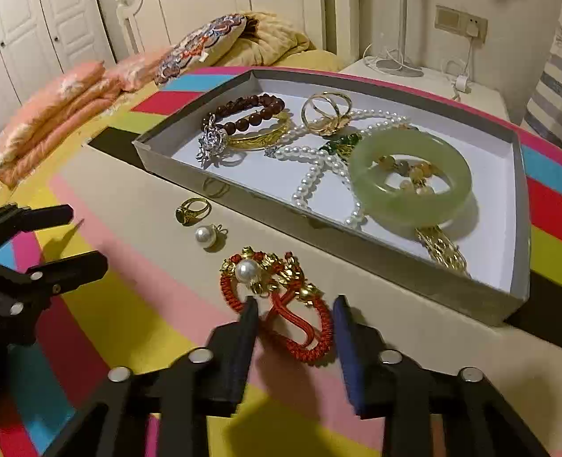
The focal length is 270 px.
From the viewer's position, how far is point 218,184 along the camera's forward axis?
16.0 centimetres

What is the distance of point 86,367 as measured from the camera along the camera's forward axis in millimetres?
119

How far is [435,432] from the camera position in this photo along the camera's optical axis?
8.0 centimetres

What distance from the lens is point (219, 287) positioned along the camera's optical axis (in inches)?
5.71

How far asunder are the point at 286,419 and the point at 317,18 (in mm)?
1086

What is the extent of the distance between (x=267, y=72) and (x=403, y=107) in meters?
0.156

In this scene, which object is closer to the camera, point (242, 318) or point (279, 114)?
point (242, 318)

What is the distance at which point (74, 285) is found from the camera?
0.387 feet

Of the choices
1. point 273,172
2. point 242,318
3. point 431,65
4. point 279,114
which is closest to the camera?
point 242,318

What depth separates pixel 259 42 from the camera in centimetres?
76.9

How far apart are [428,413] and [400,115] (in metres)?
0.241

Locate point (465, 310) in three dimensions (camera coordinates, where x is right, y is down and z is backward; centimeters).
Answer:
(9.0, 4.0, -10.8)

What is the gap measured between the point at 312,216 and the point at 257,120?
135 mm

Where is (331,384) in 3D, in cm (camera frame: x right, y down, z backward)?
(2.1, 6.9, -10.5)

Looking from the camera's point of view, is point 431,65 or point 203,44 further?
point 431,65

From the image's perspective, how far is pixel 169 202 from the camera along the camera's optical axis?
19.7 cm

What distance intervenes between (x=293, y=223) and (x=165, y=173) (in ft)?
0.409

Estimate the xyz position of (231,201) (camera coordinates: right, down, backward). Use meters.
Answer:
(-0.031, -0.017, -0.169)

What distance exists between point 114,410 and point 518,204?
21.6 centimetres

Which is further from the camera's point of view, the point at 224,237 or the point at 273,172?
the point at 273,172

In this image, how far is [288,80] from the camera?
270 mm

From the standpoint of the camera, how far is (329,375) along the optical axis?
107 millimetres

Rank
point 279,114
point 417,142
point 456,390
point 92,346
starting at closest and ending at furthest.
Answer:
point 456,390 < point 92,346 < point 417,142 < point 279,114
